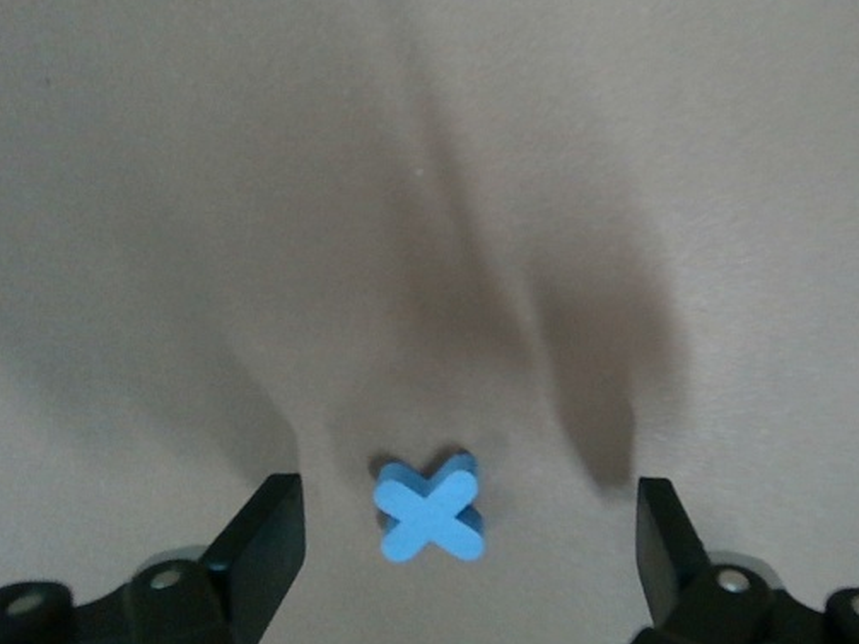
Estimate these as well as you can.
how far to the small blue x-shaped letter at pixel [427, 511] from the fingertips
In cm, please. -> 1.7
